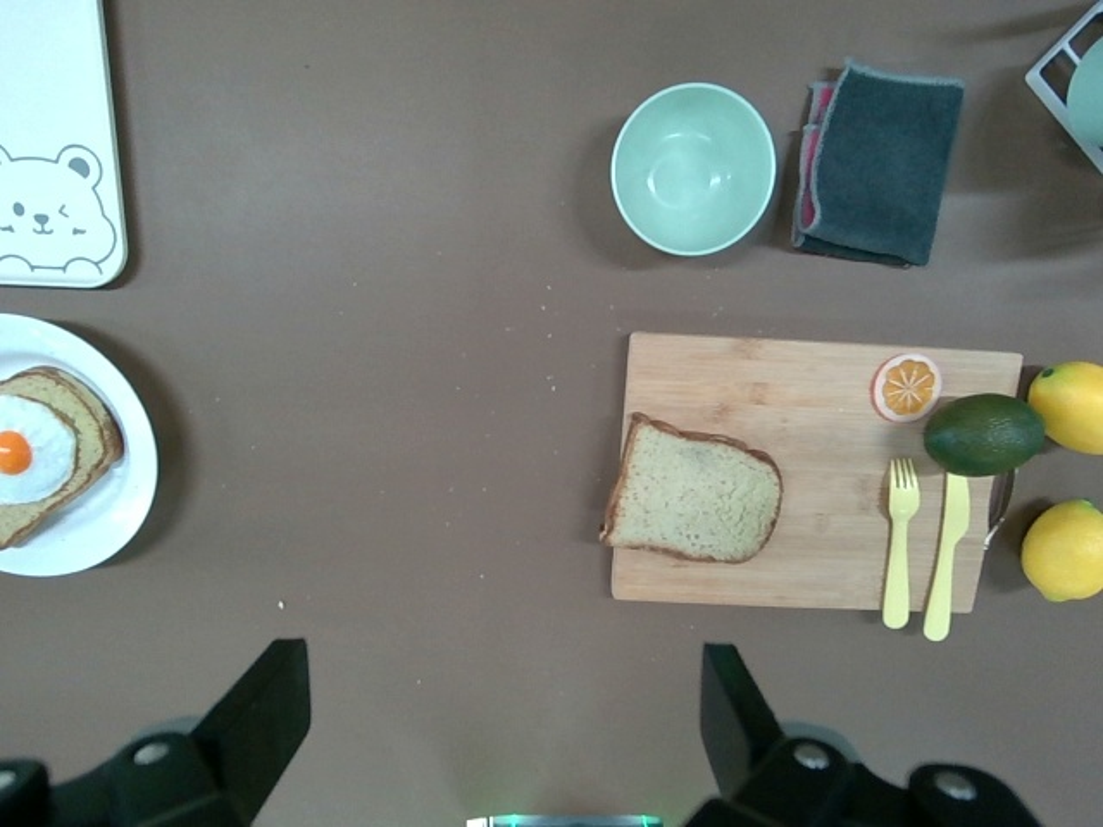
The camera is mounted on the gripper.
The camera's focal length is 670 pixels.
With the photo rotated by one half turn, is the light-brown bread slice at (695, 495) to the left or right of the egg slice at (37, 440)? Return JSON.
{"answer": "left"}
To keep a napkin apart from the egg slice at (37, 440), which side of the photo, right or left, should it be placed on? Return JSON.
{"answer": "right"}
